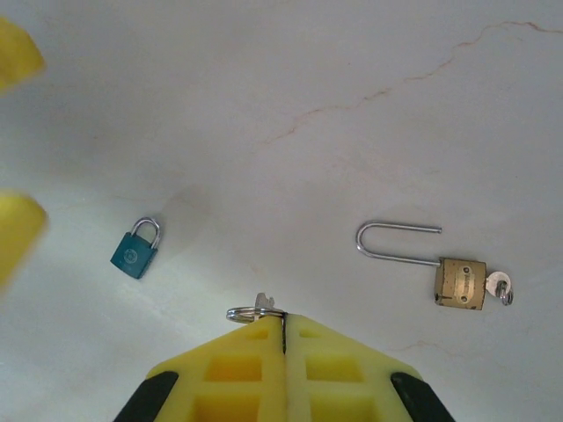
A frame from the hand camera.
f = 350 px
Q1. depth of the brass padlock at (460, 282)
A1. 209 millimetres

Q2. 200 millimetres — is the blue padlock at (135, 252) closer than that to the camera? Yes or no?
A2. no

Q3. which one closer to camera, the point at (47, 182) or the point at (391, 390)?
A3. the point at (391, 390)

